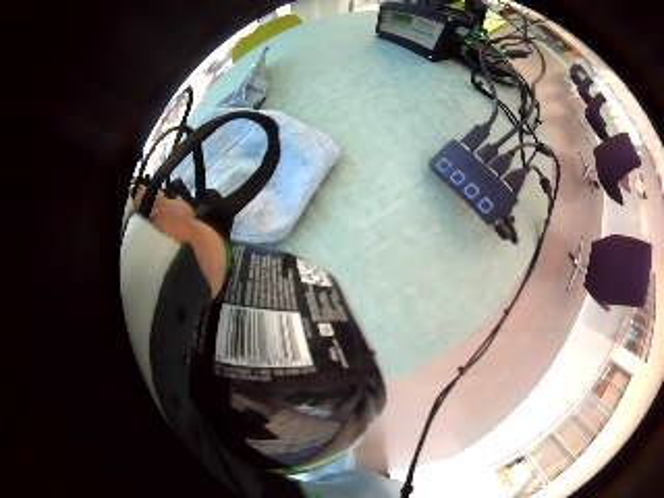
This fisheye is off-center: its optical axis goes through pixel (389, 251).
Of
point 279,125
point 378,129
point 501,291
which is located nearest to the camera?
point 279,125

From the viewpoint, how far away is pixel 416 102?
14.9cm

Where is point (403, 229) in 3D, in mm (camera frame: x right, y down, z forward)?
(14, -22, 170)

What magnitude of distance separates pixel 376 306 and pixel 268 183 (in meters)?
0.174

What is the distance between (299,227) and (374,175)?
0.306ft

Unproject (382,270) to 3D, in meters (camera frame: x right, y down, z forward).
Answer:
(-0.007, 0.020, 0.175)

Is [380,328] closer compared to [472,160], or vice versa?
[472,160]

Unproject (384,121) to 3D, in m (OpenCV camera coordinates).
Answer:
(-0.005, -0.142, 0.151)

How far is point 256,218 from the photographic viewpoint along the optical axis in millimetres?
126

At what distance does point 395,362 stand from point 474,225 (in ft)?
0.659

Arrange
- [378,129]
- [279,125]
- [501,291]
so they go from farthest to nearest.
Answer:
[501,291] > [378,129] > [279,125]

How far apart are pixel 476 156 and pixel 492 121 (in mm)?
49

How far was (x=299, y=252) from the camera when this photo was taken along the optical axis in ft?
0.536

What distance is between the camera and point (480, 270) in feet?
0.611

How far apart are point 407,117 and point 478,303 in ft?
0.799

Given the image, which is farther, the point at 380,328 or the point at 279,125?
the point at 380,328

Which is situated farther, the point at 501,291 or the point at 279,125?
the point at 501,291

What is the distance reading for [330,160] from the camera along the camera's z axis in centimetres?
14.1

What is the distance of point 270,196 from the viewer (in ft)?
0.443

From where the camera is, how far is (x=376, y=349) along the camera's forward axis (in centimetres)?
19.0

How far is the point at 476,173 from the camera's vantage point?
0.435 ft

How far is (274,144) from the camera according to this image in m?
0.119

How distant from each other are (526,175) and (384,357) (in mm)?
260
